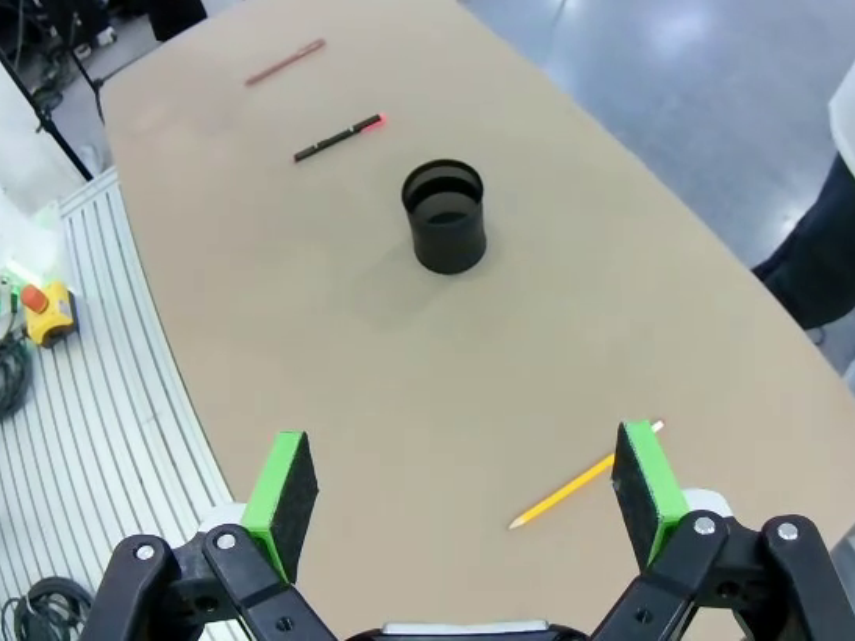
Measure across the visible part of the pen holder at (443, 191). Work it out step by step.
Actual size ≈ 12.2 cm
Opposite edges: (440, 160), (447, 273)
Size in the image = √((447 − 440)² + (273 − 160)²) = 113 px
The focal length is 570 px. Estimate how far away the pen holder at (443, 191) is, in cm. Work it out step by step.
Distance from the camera = focal length × actual size ÷ size in the image = 570 × 12.2 ÷ 113 = 61.5 cm
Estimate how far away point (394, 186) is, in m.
0.69
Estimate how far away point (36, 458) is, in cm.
68.5
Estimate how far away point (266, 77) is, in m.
0.81
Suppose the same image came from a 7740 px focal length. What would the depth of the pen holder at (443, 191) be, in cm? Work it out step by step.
Distance from the camera = focal length × actual size ÷ size in the image = 7740 × 12.2 ÷ 113 = 835.6 cm
